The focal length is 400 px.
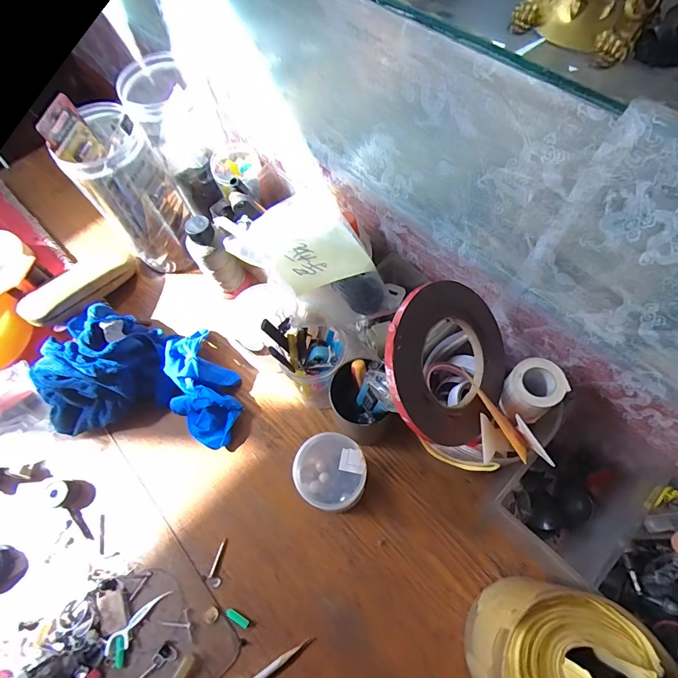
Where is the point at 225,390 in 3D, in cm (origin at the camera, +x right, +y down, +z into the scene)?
(-14.3, 6.4, 49.9)

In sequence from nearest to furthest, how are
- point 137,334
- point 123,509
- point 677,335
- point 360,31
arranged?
1. point 677,335
2. point 360,31
3. point 123,509
4. point 137,334

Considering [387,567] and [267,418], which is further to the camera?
[267,418]

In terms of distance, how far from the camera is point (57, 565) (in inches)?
17.32

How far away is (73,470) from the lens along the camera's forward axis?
476mm

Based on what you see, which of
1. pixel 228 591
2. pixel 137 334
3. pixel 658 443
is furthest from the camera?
pixel 137 334

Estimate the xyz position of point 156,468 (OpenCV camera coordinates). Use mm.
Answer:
(-216, 153, 470)

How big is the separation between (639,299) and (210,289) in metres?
0.480

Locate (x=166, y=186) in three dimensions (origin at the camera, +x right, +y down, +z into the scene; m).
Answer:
(-0.226, -0.199, 0.521)

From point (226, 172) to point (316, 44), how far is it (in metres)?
0.220

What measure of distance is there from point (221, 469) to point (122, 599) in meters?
0.153

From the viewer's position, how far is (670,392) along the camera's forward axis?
31.1cm

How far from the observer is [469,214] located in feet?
1.126

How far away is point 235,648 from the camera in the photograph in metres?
0.392

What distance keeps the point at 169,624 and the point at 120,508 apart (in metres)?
0.135

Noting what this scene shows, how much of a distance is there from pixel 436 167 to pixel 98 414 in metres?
0.457

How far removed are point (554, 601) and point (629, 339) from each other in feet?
0.702

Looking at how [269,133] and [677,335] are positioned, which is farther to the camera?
[269,133]

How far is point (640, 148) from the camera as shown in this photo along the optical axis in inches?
8.70

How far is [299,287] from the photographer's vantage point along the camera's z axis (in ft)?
1.198

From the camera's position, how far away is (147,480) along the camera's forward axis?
467 millimetres

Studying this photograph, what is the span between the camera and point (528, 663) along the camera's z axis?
0.985 feet

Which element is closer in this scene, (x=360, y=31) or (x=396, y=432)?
(x=360, y=31)
